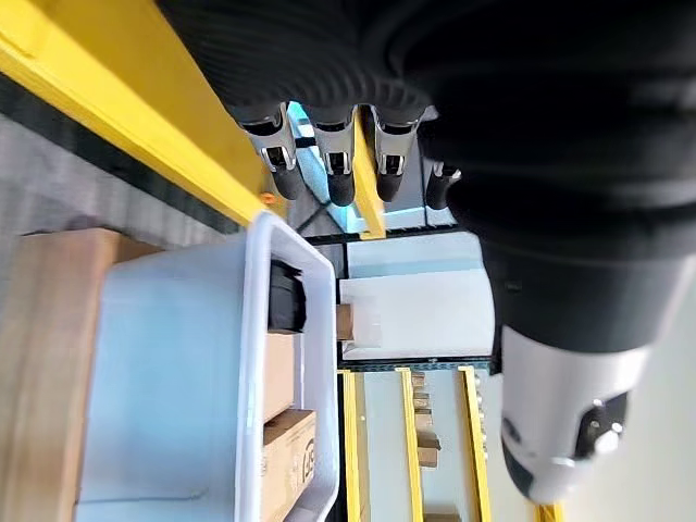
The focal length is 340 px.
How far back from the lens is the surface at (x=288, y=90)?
approx. 3.2 inches
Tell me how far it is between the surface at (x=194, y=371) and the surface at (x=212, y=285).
approx. 4.3 inches
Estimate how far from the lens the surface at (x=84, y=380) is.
approx. 18.1 inches
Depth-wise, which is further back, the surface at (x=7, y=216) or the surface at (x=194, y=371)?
the surface at (x=7, y=216)
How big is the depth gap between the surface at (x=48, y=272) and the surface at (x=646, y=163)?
approx. 18.4 inches
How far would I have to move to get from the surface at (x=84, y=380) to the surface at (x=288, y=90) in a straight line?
approx. 21.5 inches
